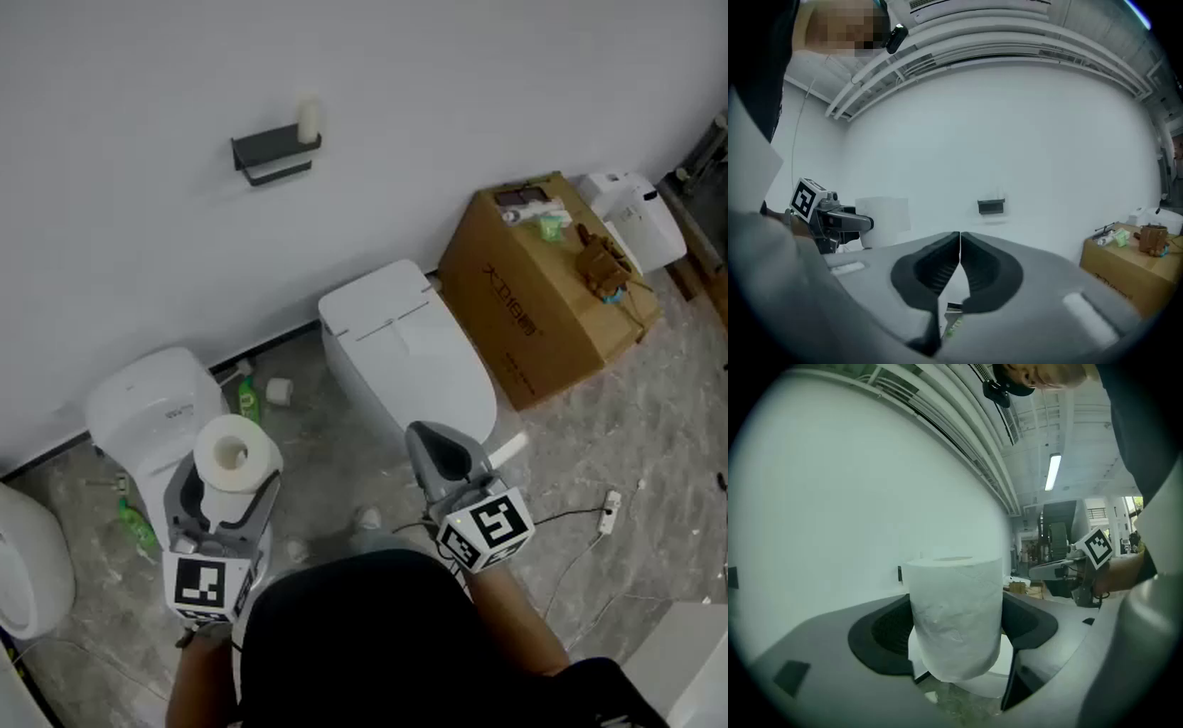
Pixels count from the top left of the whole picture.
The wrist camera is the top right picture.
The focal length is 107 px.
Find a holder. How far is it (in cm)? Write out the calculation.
Pixel: (991, 206)
Edges: (978, 208), (1003, 205)
Size in the image = sqrt((1003 - 978)**2 + (208 - 205)**2) = 25 px
Physical size ~ 17.1 cm
Distance from the camera = focal length * physical size / size in the image = 107 * 17.1 / 25 = 73.2 cm
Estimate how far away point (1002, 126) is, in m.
0.761
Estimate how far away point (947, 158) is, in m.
0.834
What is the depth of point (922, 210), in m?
0.840
